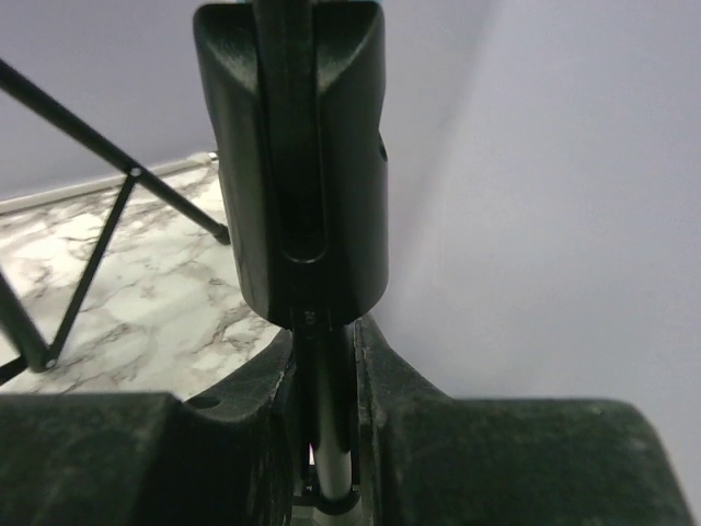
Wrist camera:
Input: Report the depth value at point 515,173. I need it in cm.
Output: Roughly 25.8 centimeters.
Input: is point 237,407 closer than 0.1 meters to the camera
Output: Yes.
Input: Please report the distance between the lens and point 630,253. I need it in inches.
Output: Roughly 8.7 inches.
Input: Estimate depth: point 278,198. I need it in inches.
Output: Roughly 3.0 inches.
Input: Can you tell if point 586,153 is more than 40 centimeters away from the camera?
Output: No.
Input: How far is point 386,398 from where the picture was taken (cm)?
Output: Roughly 7.5 centimeters.
